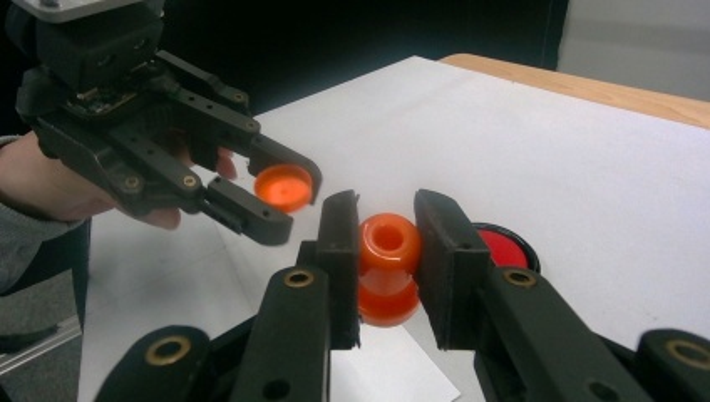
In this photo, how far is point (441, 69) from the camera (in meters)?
0.531

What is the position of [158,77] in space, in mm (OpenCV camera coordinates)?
(-96, -60, 177)

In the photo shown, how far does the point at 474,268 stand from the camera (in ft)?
0.240

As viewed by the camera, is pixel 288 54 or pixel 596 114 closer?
pixel 596 114

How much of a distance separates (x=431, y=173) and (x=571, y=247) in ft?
0.431

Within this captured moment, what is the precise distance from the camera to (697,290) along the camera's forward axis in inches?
7.77

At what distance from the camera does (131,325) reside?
0.818 feet

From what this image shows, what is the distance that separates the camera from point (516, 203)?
0.915 feet

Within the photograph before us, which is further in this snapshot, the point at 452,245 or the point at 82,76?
the point at 82,76

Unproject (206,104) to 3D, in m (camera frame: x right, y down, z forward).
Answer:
(-0.075, -0.049, 0.186)

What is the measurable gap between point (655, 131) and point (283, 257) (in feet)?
1.118

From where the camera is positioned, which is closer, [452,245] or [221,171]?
[452,245]

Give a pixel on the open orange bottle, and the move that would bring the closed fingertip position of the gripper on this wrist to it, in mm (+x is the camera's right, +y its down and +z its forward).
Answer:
(387, 267), offset (-1, 10, -23)

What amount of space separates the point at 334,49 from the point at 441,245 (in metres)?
0.741

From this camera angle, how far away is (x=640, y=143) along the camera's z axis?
0.312 metres

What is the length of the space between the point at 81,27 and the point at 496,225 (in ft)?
0.788

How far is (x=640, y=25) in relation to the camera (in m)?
1.325

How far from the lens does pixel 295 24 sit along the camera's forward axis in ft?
2.185
